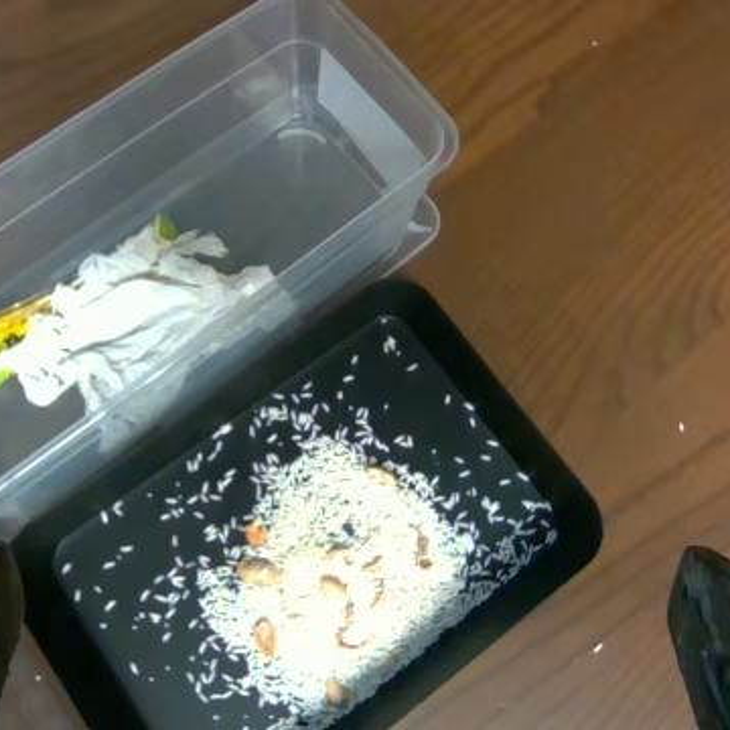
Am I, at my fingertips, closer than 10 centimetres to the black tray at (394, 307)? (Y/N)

N

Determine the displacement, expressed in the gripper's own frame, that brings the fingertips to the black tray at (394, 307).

right 3.3 centimetres, down 6.7 centimetres, forward 31.3 centimetres

